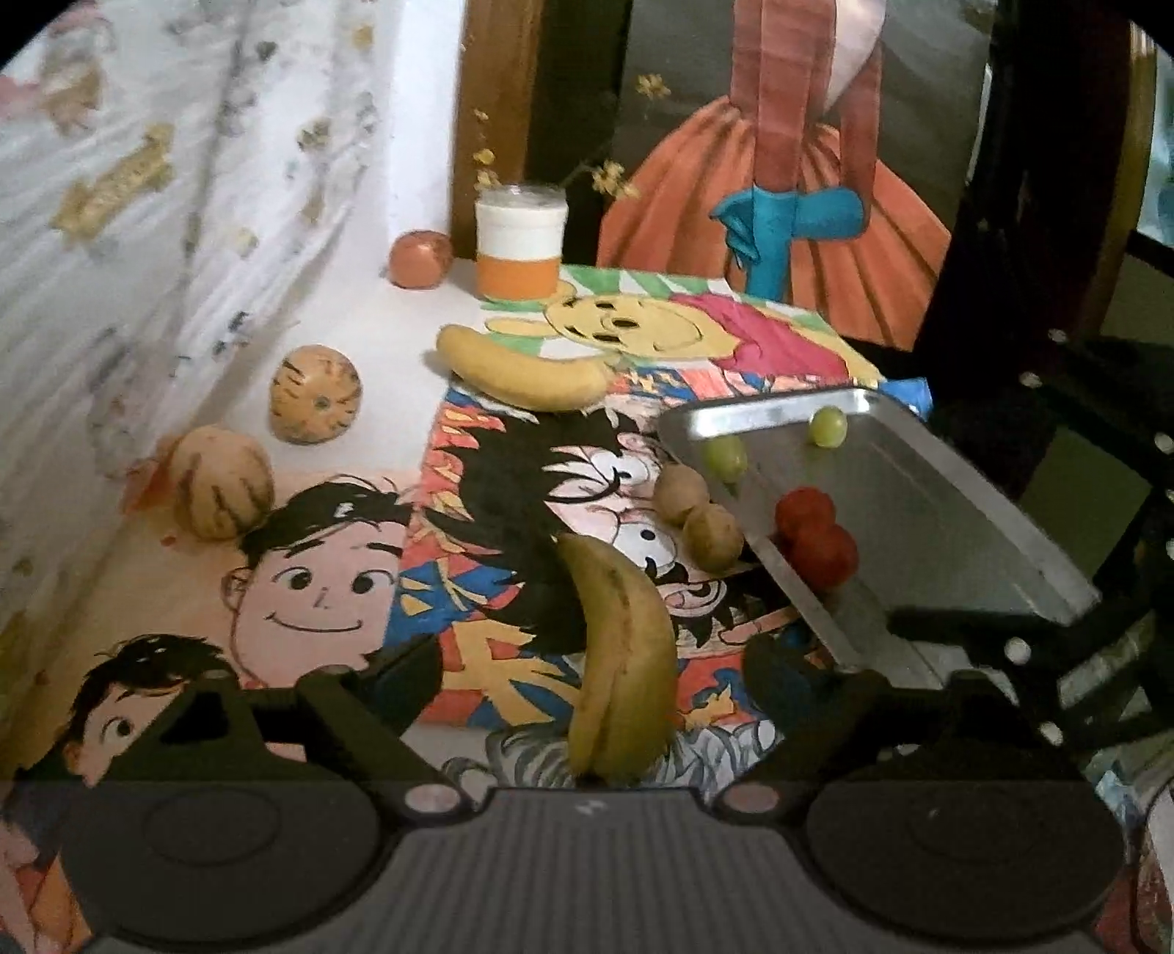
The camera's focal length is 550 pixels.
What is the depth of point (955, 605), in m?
0.23
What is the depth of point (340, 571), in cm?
20.6
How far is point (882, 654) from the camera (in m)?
0.20
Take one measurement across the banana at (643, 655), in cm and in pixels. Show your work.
Real size ~ 2.8 cm
Edge pixels: (585, 659), (676, 654)
Size in the image = sqrt((676 - 585)**2 + (659 - 654)**2) = 91 px
